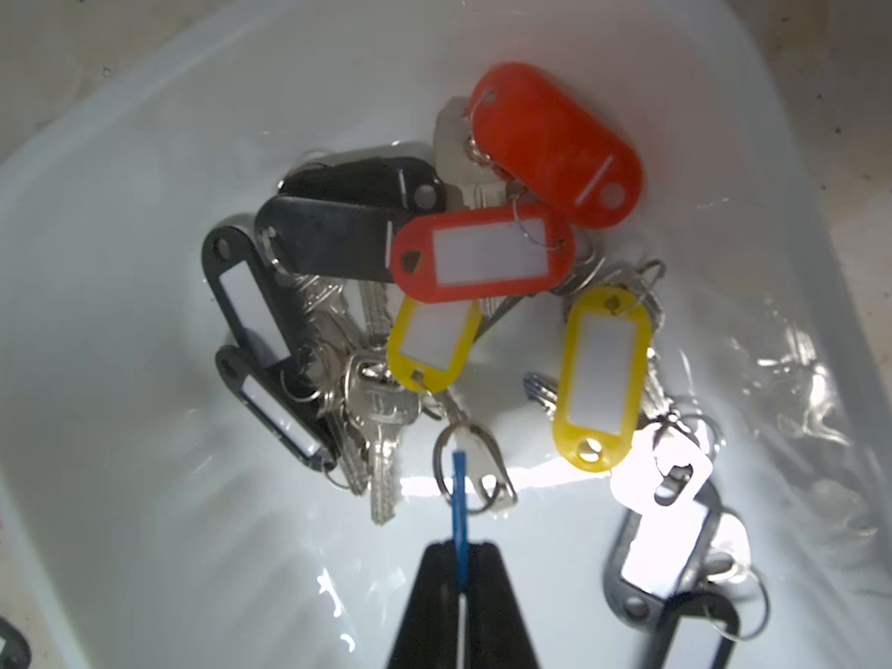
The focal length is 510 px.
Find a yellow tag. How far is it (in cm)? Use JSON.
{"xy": [608, 332], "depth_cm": 13.2}
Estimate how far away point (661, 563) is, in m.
0.146
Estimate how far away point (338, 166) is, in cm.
13.9
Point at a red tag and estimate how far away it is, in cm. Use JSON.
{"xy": [537, 134], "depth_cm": 11.9}
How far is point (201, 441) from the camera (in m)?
0.151
